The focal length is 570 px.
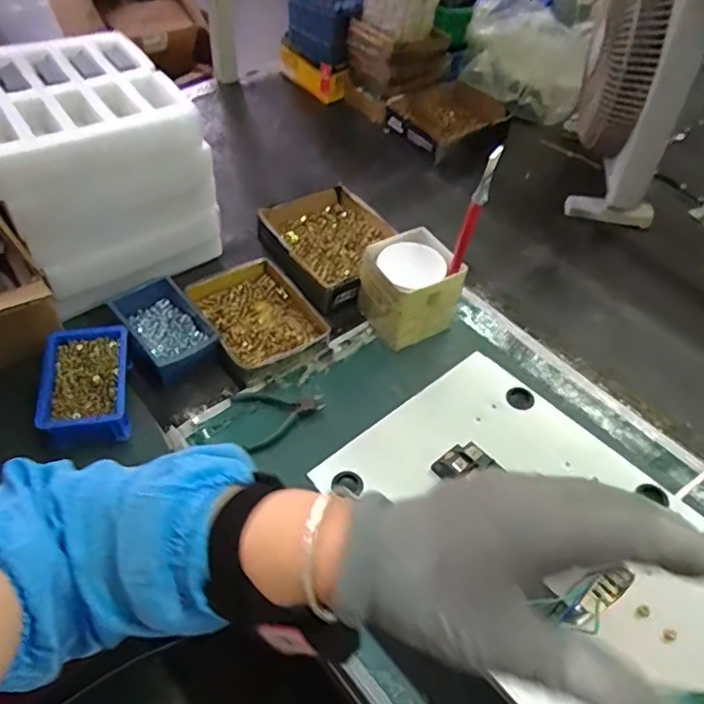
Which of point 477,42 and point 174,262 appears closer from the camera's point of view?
point 174,262

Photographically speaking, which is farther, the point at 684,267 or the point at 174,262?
the point at 684,267

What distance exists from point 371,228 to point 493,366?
15.25 inches

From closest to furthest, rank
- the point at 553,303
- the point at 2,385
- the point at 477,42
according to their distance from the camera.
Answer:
the point at 2,385, the point at 553,303, the point at 477,42

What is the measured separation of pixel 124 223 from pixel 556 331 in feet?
2.076

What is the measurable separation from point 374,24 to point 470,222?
66.9 centimetres

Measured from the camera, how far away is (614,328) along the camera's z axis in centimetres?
89.2

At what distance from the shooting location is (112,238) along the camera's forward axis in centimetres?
72.0

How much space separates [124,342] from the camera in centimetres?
70.4

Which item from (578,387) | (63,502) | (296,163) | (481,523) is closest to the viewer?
(481,523)

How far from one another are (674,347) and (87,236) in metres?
0.846

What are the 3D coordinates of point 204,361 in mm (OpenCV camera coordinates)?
(-190, 13, 718)

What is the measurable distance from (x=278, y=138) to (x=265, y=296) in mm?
425

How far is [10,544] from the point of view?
0.271m

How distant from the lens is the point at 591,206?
1.061 m

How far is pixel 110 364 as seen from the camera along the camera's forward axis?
679 millimetres

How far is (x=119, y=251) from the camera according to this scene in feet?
2.413

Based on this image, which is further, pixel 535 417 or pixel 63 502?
pixel 535 417

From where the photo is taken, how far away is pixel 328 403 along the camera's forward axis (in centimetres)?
73.6

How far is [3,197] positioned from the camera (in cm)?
60.4

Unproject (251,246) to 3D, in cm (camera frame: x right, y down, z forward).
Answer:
(-16.9, -17.6, 95.1)

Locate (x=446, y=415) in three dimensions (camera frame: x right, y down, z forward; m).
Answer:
(0.099, 0.067, 0.603)

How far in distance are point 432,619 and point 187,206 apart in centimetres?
67.1
